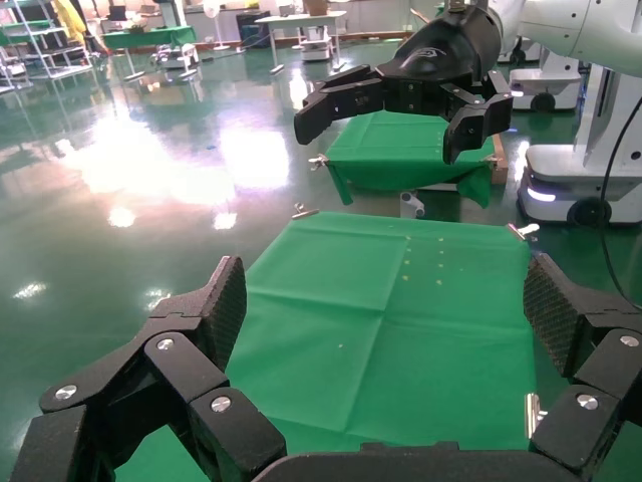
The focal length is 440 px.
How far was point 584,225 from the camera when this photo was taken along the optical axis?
189.6cm

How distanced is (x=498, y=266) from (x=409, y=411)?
0.399 m

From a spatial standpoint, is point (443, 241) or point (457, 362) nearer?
point (457, 362)

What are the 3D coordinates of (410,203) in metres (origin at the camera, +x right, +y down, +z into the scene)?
(0.306, -0.127, 1.462)

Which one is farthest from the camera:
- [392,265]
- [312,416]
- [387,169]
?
[387,169]

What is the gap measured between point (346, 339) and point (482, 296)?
0.901ft

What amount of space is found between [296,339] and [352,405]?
16.1 cm

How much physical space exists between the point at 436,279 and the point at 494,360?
21.9 centimetres

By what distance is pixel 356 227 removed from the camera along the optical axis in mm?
1039

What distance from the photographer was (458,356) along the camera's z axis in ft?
2.255

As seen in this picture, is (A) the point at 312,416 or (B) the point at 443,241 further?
(B) the point at 443,241

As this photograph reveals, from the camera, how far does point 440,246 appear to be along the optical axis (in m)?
0.947

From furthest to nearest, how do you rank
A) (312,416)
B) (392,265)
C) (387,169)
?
1. (387,169)
2. (392,265)
3. (312,416)

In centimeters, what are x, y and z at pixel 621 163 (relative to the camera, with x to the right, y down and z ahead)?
(128.6, -33.4, 176.1)

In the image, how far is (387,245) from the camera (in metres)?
0.967

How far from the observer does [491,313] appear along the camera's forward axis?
29.91 inches

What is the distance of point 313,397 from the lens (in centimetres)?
64.8

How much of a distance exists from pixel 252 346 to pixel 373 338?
20.4 cm

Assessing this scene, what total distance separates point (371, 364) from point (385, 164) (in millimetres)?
870

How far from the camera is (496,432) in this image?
0.575m

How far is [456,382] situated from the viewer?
64.9 cm

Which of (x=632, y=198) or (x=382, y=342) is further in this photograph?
(x=632, y=198)

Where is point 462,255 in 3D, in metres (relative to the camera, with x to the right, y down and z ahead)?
(0.305, 0.031, 0.913)
